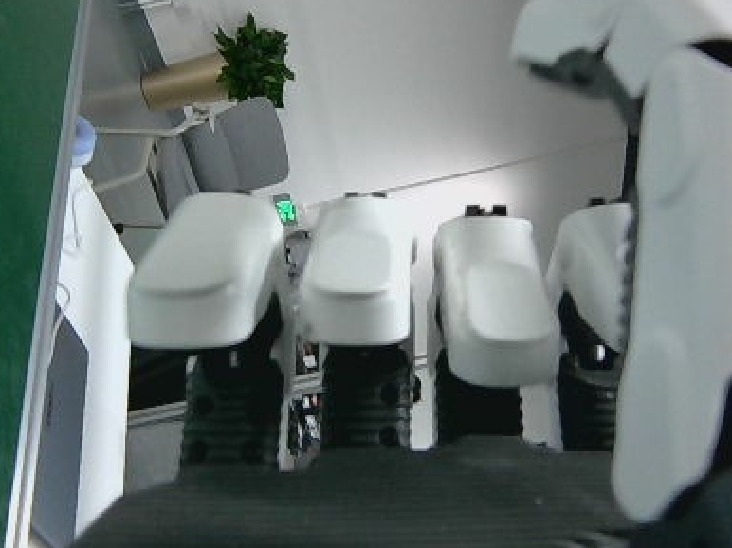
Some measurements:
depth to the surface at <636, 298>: 9 centimeters
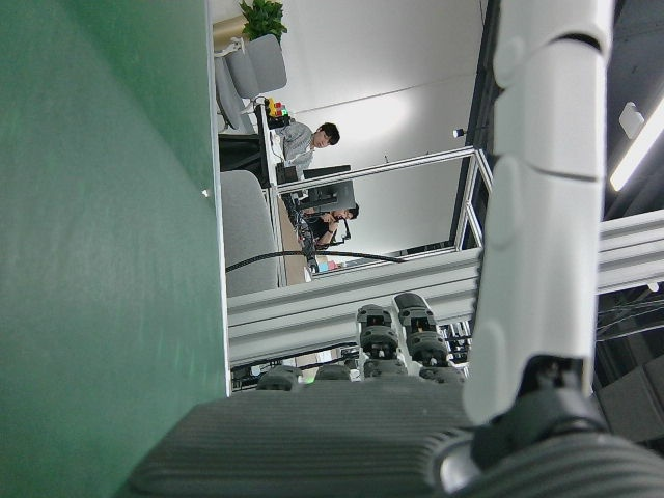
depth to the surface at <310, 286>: 46 centimeters
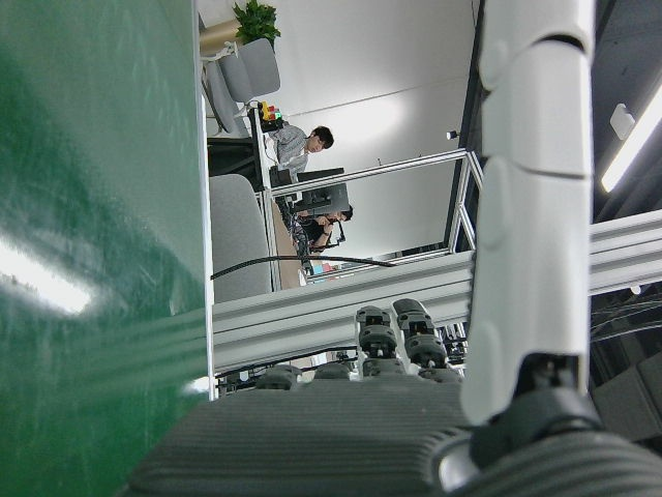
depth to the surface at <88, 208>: 20 centimeters
